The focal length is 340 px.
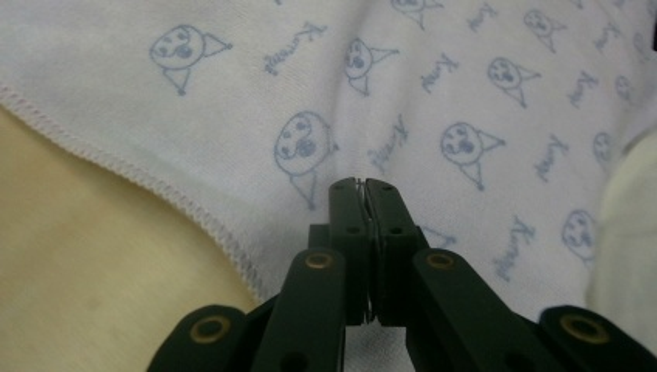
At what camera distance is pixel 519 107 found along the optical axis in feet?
0.603

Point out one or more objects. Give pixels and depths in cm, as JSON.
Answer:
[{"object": "towel", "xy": [434, 93], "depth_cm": 17.1}]

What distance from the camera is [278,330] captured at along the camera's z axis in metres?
0.053

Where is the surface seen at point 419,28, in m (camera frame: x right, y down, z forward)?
(0.049, -0.086, 0.182)

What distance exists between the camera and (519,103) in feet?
0.607

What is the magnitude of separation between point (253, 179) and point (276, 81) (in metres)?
0.046

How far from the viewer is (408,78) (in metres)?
0.168

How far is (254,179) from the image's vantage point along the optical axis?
0.115 meters

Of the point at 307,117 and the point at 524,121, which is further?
the point at 524,121

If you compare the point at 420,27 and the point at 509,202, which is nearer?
the point at 509,202

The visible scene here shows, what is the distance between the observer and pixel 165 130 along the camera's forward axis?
0.379 feet

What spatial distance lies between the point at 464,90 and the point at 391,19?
5.5 cm

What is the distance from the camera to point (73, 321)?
118 mm

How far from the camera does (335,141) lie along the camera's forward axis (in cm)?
13.6

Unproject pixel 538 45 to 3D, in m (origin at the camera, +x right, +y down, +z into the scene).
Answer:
(0.129, -0.086, 0.204)

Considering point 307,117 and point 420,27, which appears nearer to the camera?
point 307,117

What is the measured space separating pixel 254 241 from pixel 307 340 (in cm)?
5.4

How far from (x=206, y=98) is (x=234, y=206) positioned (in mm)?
47
